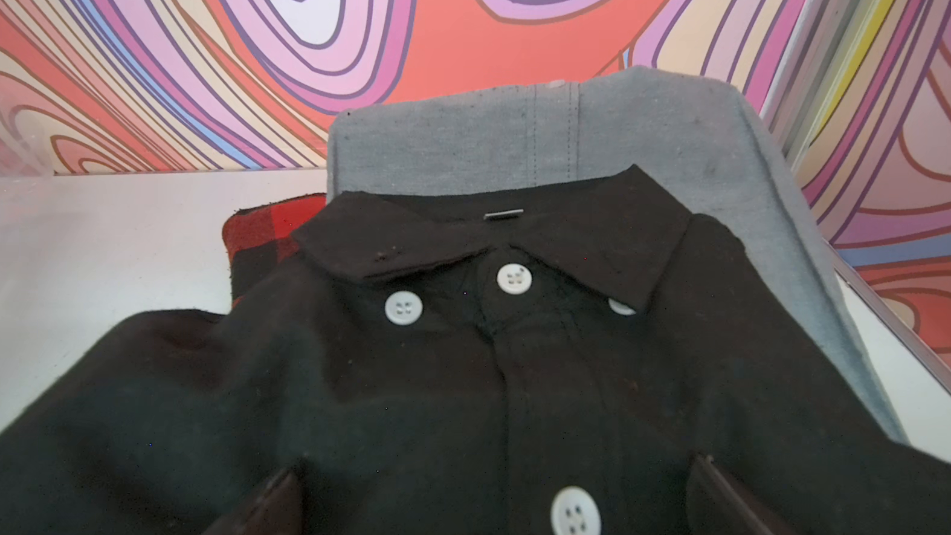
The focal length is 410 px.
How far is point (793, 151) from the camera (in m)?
0.430
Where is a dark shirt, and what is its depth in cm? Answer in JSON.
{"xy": [438, 421], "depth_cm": 10.4}
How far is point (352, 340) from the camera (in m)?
0.127
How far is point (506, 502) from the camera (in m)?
0.095
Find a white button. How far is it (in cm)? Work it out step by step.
Pixel: (576, 520)
Endpoints: (552, 526), (599, 515)
Apparent size = √((599 − 552)² + (526 − 515)²) = 48 px
True size ≈ 1.1 cm
Depth = focal length × true size ÷ apparent size = 410 × 1.1 ÷ 48 = 9.4 cm
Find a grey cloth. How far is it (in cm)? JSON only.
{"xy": [511, 137], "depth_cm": 23.0}
